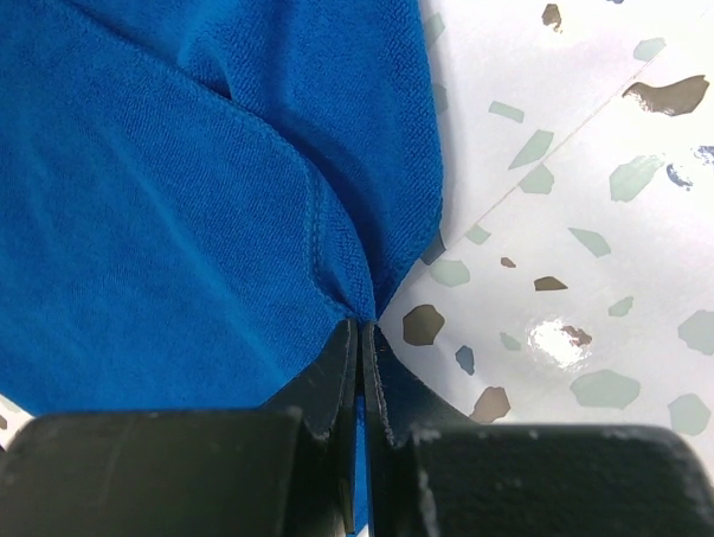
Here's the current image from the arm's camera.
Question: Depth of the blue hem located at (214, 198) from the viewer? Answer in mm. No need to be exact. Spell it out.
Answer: One hundred seventy-three millimetres

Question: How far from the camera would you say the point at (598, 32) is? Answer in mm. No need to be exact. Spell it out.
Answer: One hundred twenty-five millimetres

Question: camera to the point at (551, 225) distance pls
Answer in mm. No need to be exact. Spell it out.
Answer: One hundred forty-five millimetres

